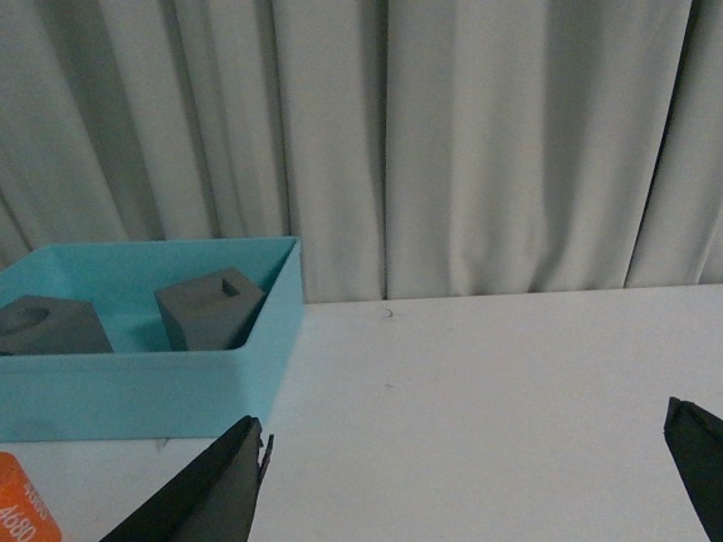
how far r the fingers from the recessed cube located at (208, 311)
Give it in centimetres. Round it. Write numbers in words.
forty-four centimetres
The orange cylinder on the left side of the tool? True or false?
true
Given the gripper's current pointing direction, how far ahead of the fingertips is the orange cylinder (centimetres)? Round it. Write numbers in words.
fourteen centimetres
